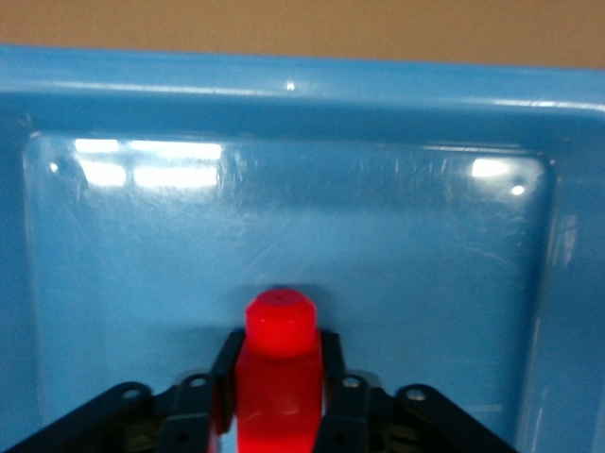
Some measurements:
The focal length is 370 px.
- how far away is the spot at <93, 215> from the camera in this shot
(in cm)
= 15.1
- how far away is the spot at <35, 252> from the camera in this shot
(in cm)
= 15.3
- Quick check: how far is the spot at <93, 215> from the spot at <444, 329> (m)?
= 0.158
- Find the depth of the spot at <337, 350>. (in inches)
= 5.6
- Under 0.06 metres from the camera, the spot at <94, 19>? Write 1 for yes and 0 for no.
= 0
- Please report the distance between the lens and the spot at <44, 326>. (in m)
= 0.159
